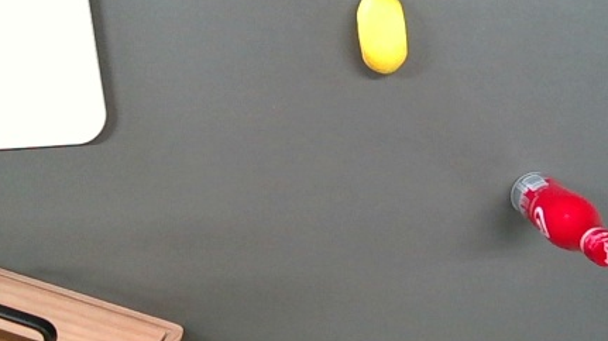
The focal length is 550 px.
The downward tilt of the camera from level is 78°.
